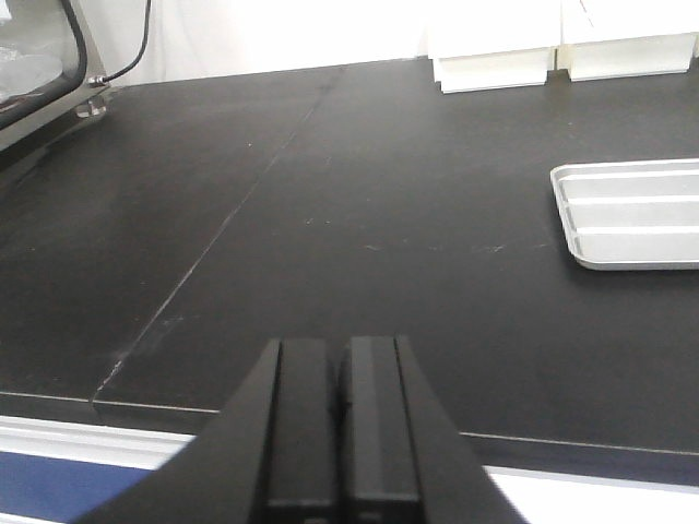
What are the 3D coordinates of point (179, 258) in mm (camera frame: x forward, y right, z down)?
(466, -136, 17)

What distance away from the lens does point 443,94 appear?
0.713 meters

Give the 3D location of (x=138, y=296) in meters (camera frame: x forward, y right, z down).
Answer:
(0.429, -0.157, 0.046)

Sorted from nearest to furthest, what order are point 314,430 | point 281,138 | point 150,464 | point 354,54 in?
point 314,430 → point 150,464 → point 281,138 → point 354,54

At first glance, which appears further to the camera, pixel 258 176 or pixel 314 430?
pixel 258 176

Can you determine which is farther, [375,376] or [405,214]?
[405,214]

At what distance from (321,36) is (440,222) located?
57.7 centimetres

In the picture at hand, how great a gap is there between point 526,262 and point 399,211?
0.417 feet

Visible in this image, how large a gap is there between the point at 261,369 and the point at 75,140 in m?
0.818

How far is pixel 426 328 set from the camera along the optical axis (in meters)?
0.341

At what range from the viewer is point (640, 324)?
0.313 meters

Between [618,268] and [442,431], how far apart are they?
1.045 feet

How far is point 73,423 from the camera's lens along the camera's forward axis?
14.10 inches

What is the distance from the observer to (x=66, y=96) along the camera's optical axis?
844mm

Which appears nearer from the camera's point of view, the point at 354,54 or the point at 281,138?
the point at 281,138

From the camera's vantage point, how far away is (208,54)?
0.969 m

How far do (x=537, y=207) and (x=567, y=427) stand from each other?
0.212m

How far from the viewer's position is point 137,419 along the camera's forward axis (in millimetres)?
337

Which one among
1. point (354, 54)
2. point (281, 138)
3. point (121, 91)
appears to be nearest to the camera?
point (281, 138)

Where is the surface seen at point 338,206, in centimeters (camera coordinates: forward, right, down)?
(49.7, 0.1, -3.0)

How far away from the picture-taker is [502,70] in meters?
0.685

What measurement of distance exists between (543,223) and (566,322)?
11.3 centimetres

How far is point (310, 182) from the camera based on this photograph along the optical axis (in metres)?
0.549
